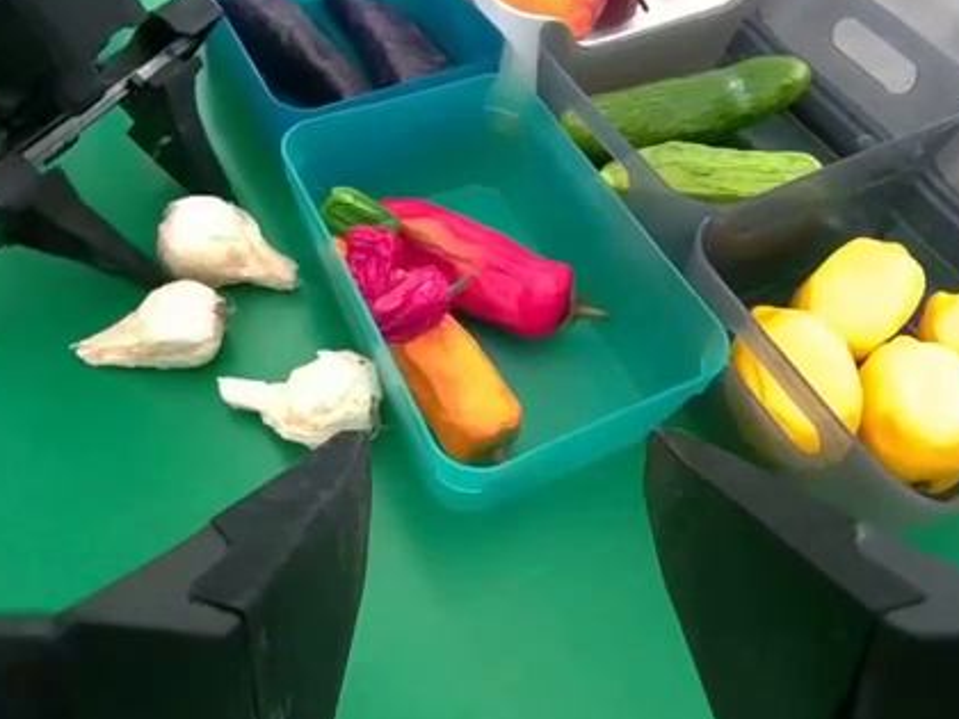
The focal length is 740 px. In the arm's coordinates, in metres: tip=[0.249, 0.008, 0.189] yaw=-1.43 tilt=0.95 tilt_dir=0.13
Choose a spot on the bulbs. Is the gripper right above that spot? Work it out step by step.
Bulbs: at (160, 325)
Where the gripper would land: (460, 691)
Offset right in the image ≈ -0.130 m
Offset up in the image ≈ 0.138 m
Image right, in the arm's axes = (cos(yaw), sin(yaw)) = (cos(-1.43), sin(-1.43)) = (0.140, -0.990)
Image up, in the arm's axes = (-sin(yaw), cos(yaw)) = (0.990, 0.140)
Move = offset right × image right + offset up × image up = -0.130 × (0.140, -0.990) + 0.138 × (0.990, 0.140) = (0.118, 0.148) m
New position = tip + move = (0.249, 0.008) + (0.118, 0.148) = (0.367, 0.156) m
Length of the move = √(0.118² + 0.148²) = 0.189 m
Lined up (within 0.02 m)? 0.189 ≥ 0.02, so no
